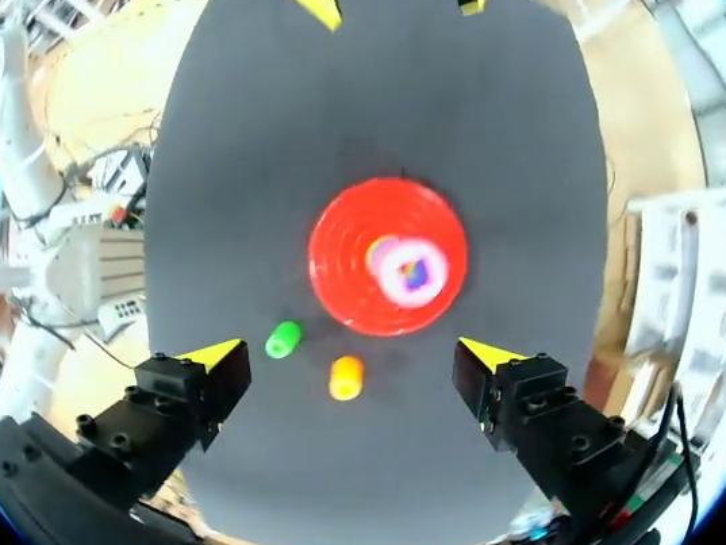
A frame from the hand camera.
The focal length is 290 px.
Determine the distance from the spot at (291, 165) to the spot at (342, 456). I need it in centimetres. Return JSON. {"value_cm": 39.6}
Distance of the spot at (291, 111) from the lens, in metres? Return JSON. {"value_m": 0.297}
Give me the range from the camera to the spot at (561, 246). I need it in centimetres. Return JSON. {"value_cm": 31.3}
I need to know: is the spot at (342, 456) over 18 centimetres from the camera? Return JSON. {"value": true}
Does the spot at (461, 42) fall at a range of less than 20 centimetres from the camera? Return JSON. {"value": false}
